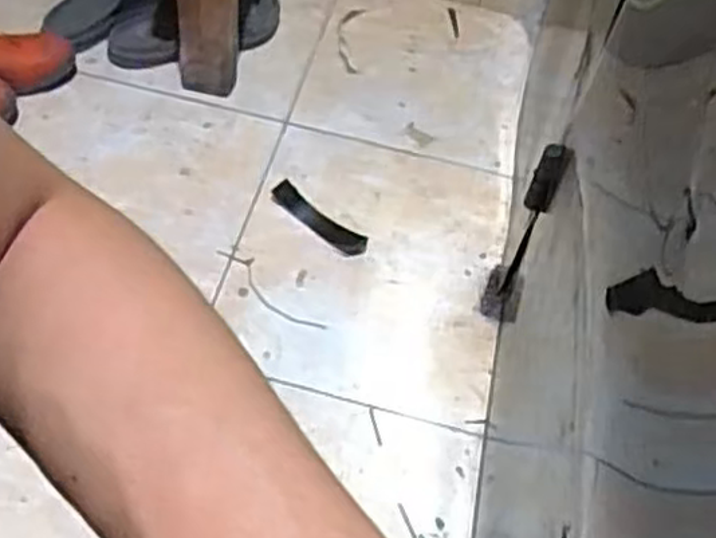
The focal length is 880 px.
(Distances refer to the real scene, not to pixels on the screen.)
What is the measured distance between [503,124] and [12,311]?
106.5 centimetres

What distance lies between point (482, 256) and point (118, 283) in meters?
0.88

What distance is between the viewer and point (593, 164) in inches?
48.60

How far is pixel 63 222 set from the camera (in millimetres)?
301

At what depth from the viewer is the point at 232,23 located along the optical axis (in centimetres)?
114.0

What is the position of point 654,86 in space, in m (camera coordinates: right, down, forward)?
(0.384, -0.237, 1.144)

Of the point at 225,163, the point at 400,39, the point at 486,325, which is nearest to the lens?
the point at 486,325

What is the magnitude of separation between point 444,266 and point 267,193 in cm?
24.7

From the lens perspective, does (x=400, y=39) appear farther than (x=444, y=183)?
Yes

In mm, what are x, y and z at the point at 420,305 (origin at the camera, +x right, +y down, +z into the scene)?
(75, 42, 1073)

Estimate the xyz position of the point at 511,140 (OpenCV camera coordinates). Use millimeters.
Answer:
(218, -185, 1253)

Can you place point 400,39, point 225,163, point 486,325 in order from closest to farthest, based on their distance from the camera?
point 486,325 < point 225,163 < point 400,39

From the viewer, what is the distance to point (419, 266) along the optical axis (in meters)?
1.11

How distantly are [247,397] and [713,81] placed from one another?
1.00m

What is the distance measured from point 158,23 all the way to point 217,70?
0.13 meters

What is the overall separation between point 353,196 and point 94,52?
467mm

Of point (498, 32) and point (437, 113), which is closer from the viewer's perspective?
point (437, 113)

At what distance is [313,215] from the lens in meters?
1.13

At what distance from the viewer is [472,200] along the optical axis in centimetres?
117.9

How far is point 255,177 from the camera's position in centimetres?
115.9

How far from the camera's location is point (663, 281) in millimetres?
1103

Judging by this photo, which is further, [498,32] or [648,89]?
[498,32]

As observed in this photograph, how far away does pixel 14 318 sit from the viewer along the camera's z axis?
0.27 m
